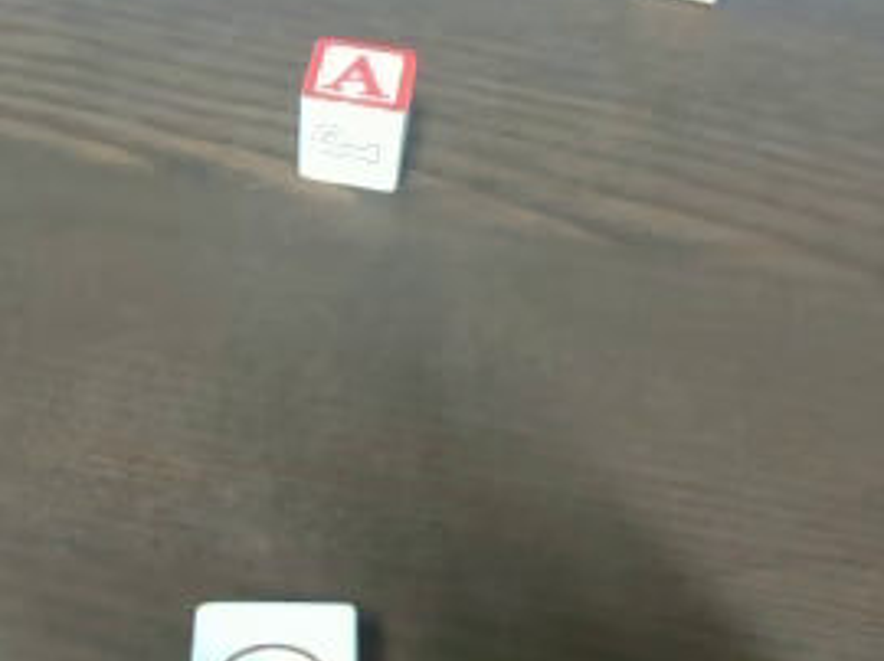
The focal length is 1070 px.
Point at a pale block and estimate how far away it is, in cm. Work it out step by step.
Location: (358, 80)
Endpoints: (345, 186), (364, 43)
Span in the image = √((364 - 345)² + (186 - 43)²) = 144 px
Actual span ≈ 4.1 cm
Distance from the camera = focal length · actual span / span in the image = 1070 · 4.1 / 144 = 30.5 cm
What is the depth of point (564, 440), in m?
0.266
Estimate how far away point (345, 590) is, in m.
0.233
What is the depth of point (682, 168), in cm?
34.3
